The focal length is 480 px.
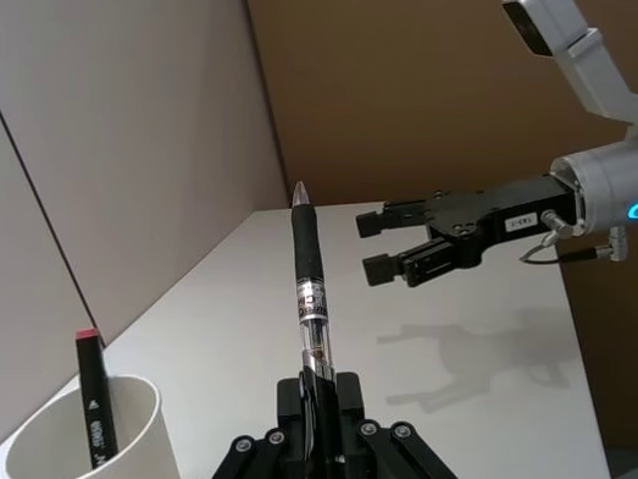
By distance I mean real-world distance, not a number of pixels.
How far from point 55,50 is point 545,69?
2.064 feet

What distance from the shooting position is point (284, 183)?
1019 mm

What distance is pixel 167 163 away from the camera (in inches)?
26.14

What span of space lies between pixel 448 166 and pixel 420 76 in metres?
0.15

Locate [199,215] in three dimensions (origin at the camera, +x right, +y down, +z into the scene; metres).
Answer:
(-0.184, -0.037, 0.732)

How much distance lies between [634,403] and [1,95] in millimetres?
1056

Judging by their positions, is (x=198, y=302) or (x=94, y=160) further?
(x=198, y=302)

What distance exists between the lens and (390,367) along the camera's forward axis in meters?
0.43

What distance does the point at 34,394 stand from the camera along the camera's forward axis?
46.3cm

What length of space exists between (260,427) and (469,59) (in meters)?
0.59

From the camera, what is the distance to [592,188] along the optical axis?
31.5 cm

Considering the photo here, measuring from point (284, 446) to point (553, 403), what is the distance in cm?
29.2

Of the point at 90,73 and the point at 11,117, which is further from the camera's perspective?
the point at 90,73

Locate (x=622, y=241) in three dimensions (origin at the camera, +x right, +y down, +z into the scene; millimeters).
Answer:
(220, 1, 355)

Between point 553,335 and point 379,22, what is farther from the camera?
point 379,22

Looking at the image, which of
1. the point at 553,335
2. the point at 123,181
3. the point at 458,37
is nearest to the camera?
the point at 553,335

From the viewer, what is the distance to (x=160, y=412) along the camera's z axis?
10.59 inches

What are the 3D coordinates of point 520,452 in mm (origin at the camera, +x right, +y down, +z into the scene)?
(136, 144, 330)

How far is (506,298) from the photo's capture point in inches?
19.73

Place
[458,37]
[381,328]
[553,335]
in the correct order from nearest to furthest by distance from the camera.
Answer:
[553,335] < [381,328] < [458,37]

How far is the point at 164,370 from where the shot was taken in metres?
0.49

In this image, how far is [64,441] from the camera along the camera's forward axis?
29.0 centimetres

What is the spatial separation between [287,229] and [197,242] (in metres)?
0.15
